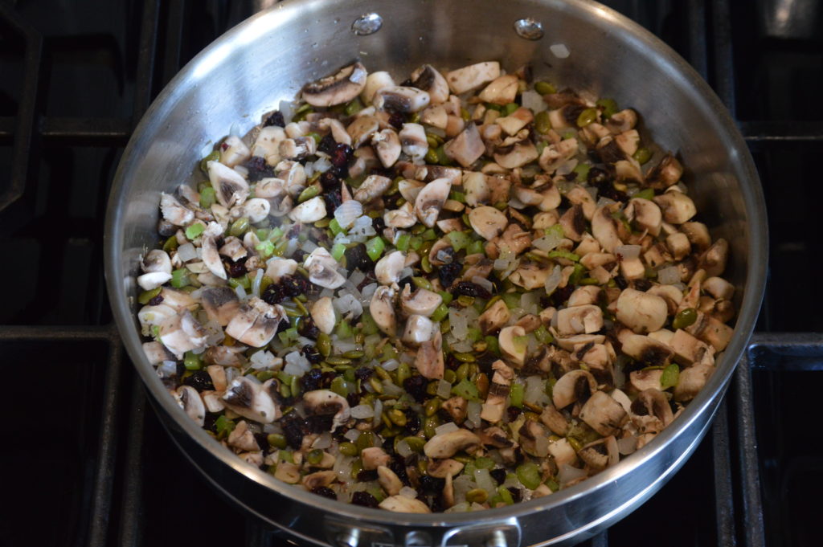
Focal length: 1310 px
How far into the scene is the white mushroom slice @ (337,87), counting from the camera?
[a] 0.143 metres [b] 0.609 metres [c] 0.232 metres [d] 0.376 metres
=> b
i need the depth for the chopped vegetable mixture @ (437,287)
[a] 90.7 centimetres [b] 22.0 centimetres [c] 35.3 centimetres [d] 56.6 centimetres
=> d
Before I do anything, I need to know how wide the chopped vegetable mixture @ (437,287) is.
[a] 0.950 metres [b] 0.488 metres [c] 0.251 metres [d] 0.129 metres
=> c
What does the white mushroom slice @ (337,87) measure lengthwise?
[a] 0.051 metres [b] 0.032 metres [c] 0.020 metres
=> b
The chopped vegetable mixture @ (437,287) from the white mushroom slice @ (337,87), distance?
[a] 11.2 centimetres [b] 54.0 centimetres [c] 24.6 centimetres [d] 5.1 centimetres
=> a
